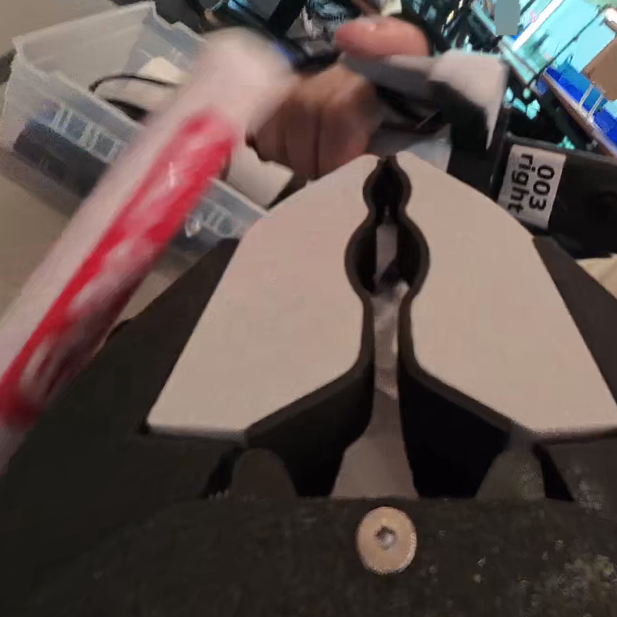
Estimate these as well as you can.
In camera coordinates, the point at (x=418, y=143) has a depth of 19.4 cm.
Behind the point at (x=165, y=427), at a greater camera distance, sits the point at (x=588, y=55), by 373.2 cm.
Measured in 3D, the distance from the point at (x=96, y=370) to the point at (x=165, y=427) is 1.5 cm.
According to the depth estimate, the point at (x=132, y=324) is 8.6 cm from the camera.
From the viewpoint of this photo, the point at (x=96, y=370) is 8.0 cm away.
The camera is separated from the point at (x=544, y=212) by 23.6 cm.
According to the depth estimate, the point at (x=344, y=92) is 20.4 cm from the camera.
